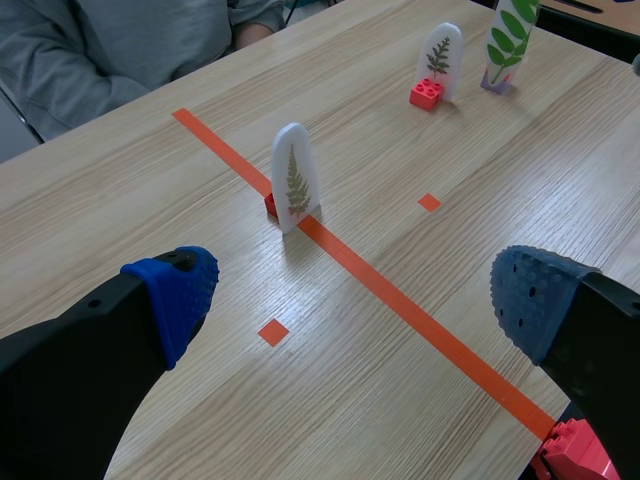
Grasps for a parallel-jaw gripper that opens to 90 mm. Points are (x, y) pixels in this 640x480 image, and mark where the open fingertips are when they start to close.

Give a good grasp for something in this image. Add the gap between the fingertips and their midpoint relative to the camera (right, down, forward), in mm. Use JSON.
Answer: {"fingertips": [[254, 172], [327, 143]], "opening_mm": 71, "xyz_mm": [-28, -79, 346]}

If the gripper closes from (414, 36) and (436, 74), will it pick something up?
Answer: No

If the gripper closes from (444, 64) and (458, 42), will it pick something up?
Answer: Yes

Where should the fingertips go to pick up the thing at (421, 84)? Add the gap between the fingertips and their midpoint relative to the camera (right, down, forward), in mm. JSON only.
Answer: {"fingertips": [[418, 46], [468, 52]], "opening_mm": 61, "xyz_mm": [148, -246, 482]}

